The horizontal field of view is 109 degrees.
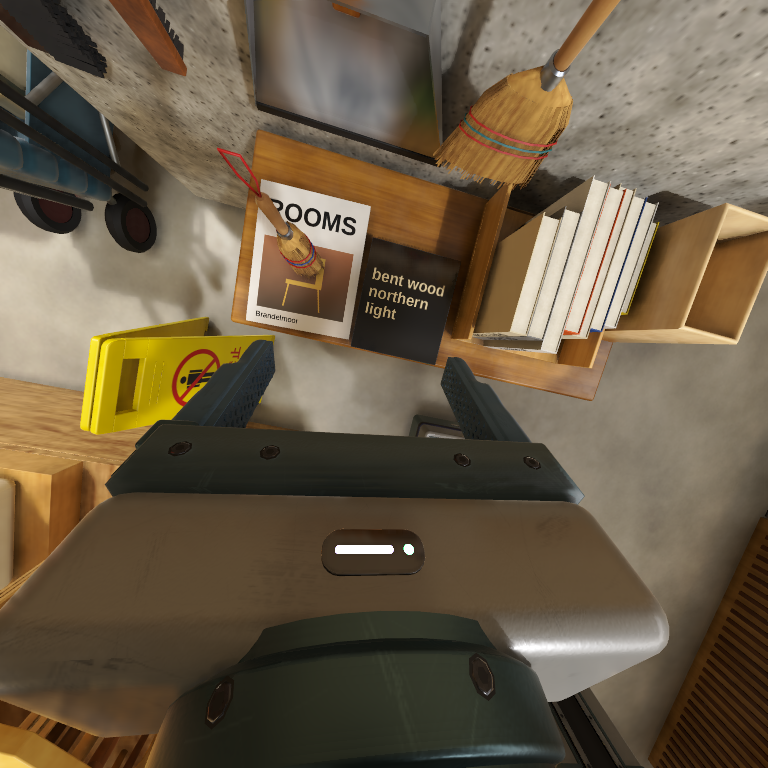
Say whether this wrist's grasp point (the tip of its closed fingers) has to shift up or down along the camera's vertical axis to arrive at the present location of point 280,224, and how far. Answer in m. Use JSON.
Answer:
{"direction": "up", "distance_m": 0.207}

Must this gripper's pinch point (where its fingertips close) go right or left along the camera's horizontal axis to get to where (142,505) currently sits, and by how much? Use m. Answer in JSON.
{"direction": "left", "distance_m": 0.034}

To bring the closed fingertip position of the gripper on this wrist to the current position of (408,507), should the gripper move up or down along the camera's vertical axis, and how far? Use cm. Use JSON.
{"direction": "down", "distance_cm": 3.9}

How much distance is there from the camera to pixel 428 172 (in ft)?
1.97

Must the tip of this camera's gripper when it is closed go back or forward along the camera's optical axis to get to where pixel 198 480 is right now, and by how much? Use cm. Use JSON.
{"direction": "back", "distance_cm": 10.4}

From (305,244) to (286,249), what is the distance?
38 millimetres

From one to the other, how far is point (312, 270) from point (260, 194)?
0.26 metres

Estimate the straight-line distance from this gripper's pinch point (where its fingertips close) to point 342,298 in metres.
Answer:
0.49

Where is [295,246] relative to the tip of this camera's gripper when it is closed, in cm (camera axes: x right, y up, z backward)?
(-13.0, 21.0, -27.7)

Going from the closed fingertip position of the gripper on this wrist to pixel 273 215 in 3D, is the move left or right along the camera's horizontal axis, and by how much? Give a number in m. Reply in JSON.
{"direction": "left", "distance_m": 0.127}

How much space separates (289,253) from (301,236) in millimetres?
34

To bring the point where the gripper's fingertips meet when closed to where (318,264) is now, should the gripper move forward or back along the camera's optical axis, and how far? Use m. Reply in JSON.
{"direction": "forward", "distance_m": 0.398}

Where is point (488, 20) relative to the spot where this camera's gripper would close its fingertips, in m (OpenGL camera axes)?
(0.134, 0.408, -0.151)

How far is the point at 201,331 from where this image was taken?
3.477 feet

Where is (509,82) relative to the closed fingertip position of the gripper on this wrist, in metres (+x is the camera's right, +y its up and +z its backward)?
(0.142, 0.299, -0.118)

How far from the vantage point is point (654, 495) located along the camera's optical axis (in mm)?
1462

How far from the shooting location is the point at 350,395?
122.4 cm

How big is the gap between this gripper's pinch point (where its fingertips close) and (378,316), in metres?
0.46

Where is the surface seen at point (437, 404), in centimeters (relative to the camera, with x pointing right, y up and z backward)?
(24.9, -9.6, -126.8)

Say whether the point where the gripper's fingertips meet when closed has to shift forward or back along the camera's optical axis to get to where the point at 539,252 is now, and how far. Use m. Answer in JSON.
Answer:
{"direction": "forward", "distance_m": 0.255}
